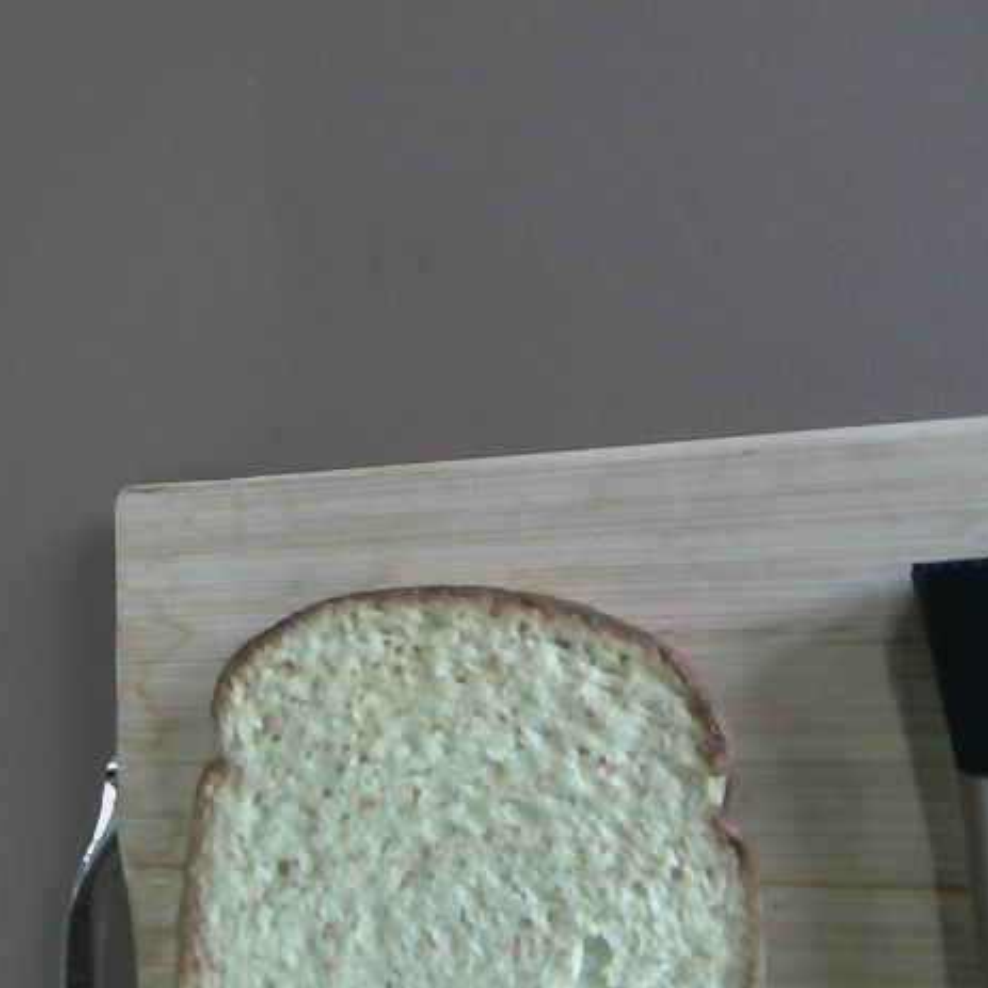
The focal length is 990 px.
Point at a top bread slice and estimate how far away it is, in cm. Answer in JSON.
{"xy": [459, 811], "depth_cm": 18.3}
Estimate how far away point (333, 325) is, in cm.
23.9
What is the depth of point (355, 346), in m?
0.237
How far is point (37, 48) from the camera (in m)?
0.268
